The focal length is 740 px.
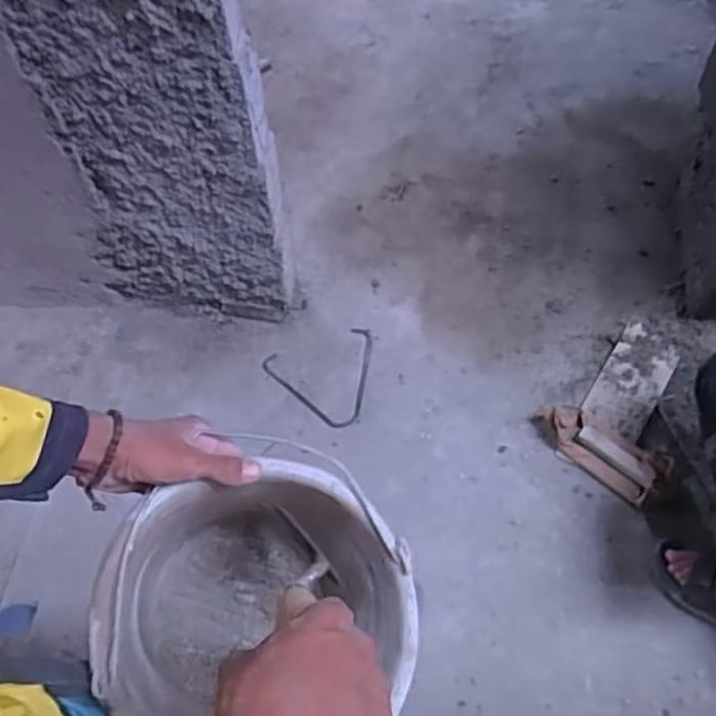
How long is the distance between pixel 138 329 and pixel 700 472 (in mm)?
1128

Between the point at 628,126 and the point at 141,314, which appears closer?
the point at 141,314

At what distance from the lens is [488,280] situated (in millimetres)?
1548

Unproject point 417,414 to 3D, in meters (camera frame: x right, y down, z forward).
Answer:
(0.112, 0.108, 1.401)

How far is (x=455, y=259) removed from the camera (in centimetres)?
158.9

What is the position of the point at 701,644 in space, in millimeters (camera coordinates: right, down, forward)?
(529, 443, 1144)

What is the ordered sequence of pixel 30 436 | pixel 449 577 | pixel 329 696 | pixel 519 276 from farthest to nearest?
pixel 519 276, pixel 449 577, pixel 30 436, pixel 329 696

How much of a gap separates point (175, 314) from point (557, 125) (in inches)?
40.72

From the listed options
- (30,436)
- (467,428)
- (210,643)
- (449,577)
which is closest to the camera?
(30,436)

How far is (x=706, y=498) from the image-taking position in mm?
1297

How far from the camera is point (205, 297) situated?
1508 mm

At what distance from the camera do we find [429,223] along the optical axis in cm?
166.0

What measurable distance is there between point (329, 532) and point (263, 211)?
31.58 inches

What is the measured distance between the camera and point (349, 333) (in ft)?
4.947

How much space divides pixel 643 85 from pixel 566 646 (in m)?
1.418

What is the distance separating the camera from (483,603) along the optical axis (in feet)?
3.959

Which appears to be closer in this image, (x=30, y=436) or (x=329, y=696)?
(x=329, y=696)

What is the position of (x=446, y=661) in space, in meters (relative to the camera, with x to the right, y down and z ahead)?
(0.140, 0.482, 1.159)

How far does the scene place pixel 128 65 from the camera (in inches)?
42.46

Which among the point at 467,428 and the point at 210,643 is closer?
the point at 210,643

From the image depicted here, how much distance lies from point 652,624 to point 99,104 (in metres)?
1.188

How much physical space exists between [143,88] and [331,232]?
634 millimetres

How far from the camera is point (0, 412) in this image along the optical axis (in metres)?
0.438
